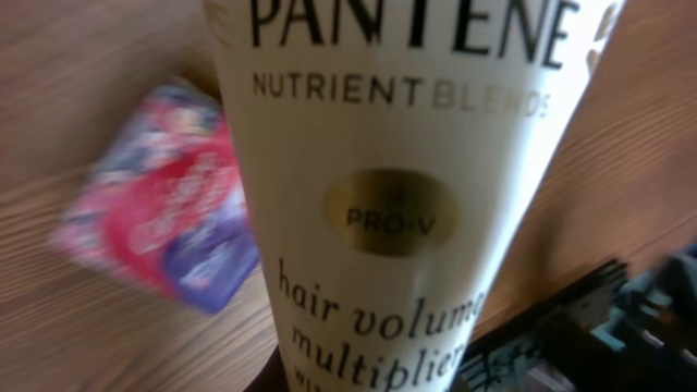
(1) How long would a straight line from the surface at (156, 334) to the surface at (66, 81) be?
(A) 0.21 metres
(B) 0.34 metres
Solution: A
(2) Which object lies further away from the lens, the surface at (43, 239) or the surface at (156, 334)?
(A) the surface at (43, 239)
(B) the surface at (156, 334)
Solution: B
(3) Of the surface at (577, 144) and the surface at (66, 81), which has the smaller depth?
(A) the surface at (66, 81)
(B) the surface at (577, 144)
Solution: A
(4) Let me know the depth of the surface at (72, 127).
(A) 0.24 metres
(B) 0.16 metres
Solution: A
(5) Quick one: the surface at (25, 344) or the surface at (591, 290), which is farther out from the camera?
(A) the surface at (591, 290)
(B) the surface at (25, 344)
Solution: A
